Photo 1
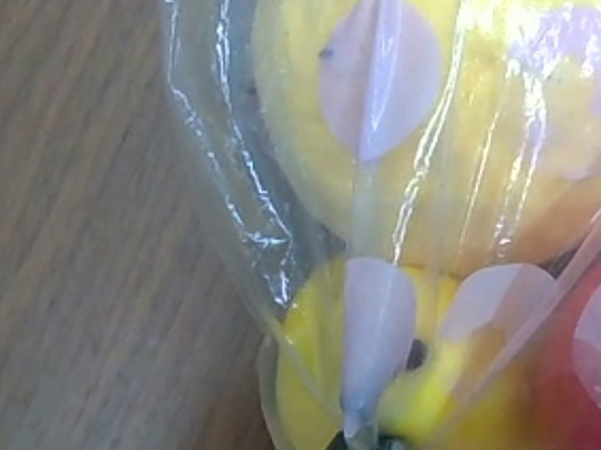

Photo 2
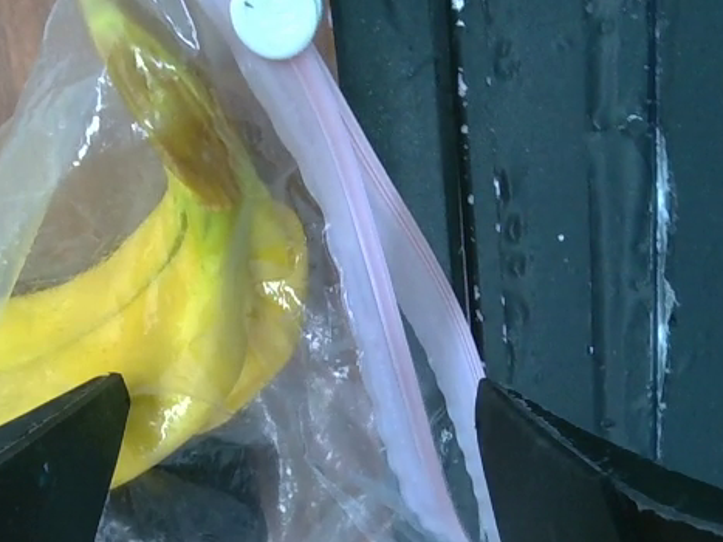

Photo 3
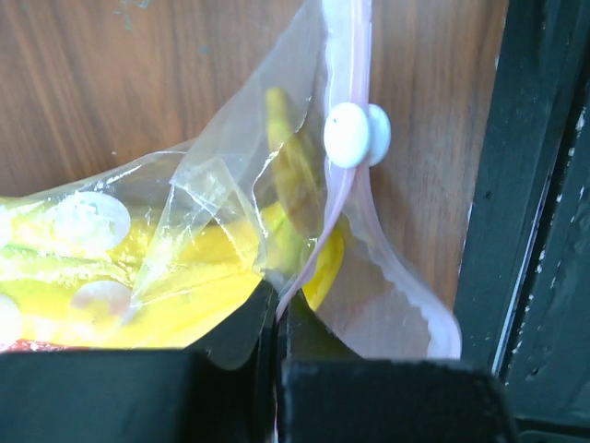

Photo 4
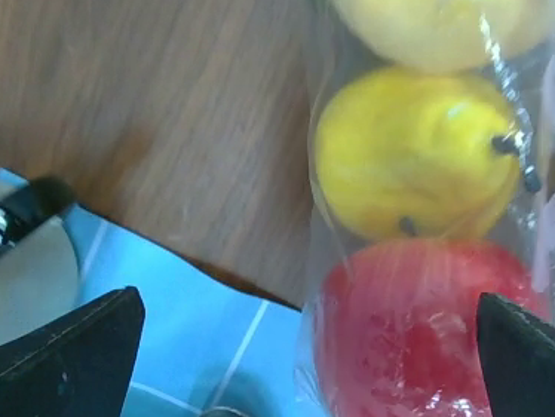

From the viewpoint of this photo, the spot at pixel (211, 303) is 27.0 centimetres away.
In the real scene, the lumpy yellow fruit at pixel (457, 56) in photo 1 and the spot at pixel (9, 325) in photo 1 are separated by 13.7 centimetres, point to point.
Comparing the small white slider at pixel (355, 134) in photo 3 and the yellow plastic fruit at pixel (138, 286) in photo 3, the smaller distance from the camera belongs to the small white slider.
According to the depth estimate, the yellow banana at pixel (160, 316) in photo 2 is 15.5 centimetres from the camera.
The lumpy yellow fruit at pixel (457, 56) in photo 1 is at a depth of 14.9 centimetres.
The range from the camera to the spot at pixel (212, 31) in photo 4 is 24.6 centimetres.
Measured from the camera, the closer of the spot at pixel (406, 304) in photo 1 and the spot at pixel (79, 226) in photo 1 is the spot at pixel (406, 304) in photo 1.
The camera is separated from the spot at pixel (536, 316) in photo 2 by 20.9 centimetres.
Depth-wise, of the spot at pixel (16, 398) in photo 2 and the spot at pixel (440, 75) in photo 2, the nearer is the spot at pixel (16, 398) in photo 2.
